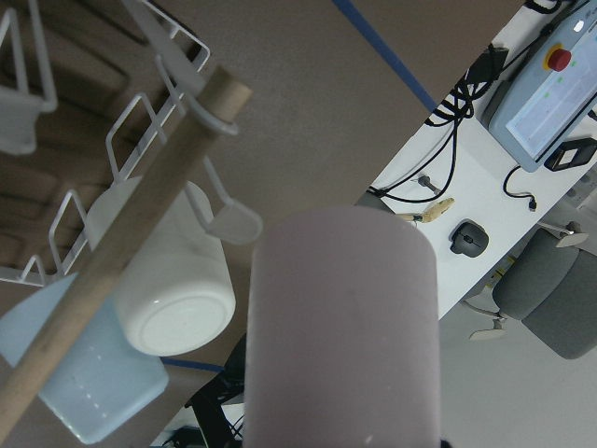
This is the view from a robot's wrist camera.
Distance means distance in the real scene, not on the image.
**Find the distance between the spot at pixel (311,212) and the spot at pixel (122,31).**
7.8 inches

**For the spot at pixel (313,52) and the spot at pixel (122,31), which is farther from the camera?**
The spot at pixel (313,52)

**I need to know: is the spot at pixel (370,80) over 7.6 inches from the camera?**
Yep

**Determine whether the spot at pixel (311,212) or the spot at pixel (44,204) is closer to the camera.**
The spot at pixel (311,212)

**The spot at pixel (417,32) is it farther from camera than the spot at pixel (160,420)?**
Nope

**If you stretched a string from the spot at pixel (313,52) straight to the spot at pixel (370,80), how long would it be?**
2.7 inches

